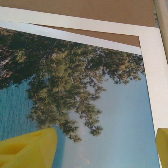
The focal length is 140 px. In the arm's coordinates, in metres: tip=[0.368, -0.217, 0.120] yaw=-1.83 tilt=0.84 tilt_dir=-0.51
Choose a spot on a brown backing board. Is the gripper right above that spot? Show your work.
Brown backing board: at (96, 10)
Where the gripper would land: (87, 136)
Error right in the image ≈ 0.006 m
Error up in the image ≈ 0.217 m
Image right, in the arm's axes = (cos(yaw), sin(yaw)) = (cos(-1.83), sin(-1.83)) = (-0.256, -0.967)
Image up, in the arm's axes = (-sin(yaw), cos(yaw)) = (0.967, -0.256)
Move = error right × image right + error up × image up = 0.006 × (-0.256, -0.967) + 0.217 × (0.967, -0.256) = (0.208, -0.061) m
New position = tip + move = (0.368, -0.217) + (0.208, -0.061) = (0.576, -0.278) m
Length of the move = √(0.208² + (-0.061)²) = 0.217 m
Lined up (within 0.02 m)? 0.217 ≥ 0.02, so no
